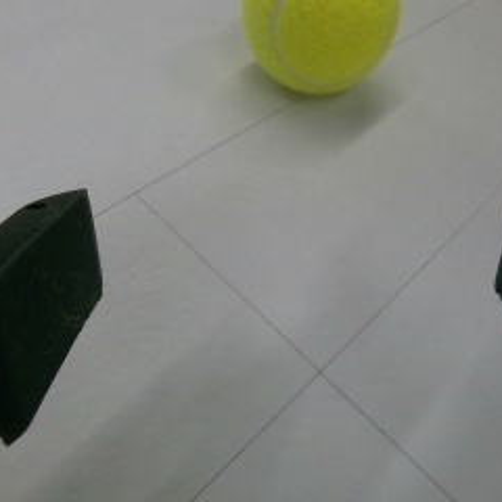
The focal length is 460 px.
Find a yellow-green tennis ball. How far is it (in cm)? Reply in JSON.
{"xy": [321, 40], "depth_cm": 17.1}
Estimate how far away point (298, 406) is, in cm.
12.6
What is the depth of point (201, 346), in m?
0.134
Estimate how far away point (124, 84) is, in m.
0.205
